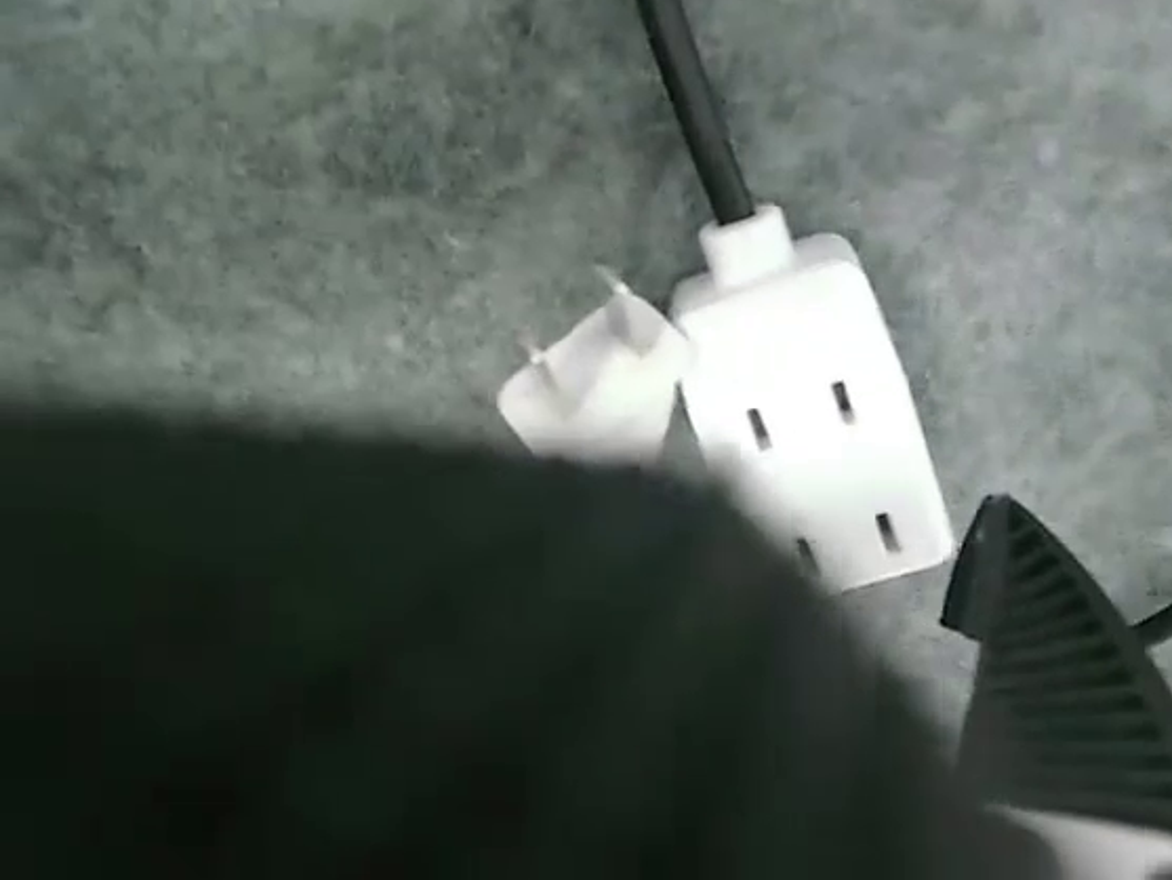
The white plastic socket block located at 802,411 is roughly 3.0 centimetres across.
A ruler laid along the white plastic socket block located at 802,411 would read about 5.8 centimetres.
